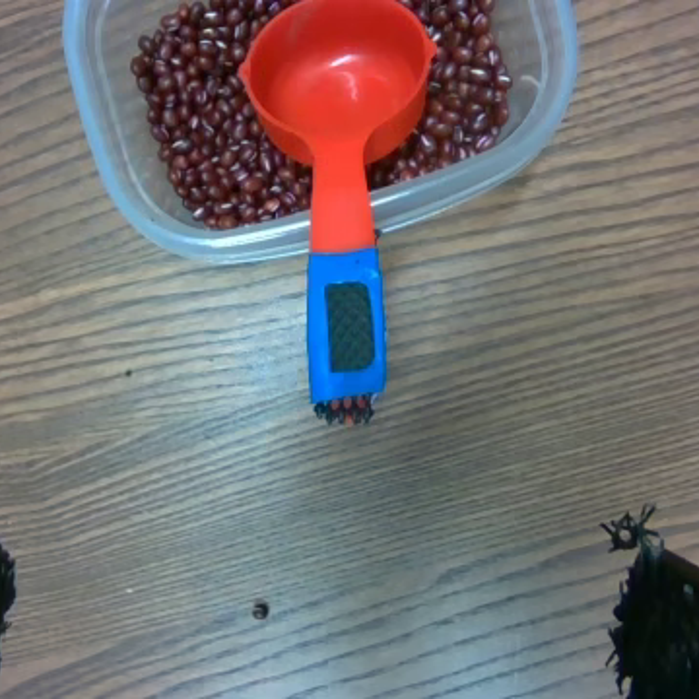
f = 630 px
Project the fingertip-to-scoop vector onto the approach axis: how long is it? A rough figure will do.
193 mm

Move the end effector until it points at the scoop — how far in each direction, sideways and vertical? A rough figure will do.
5 mm right, 71 mm up

From this vantage point, how far off is the bowl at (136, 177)? A rough figure will do.
212 mm

Does the ray from the fingers go within 30 mm of the bowl?
no

